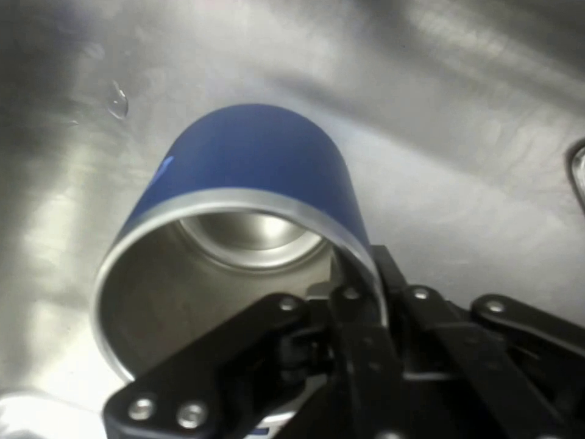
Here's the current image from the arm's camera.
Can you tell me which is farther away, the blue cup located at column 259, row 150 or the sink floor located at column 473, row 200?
The sink floor.
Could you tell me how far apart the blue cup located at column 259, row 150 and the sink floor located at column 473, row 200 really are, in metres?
0.158m.
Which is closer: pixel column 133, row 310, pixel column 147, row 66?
Pixel column 133, row 310.
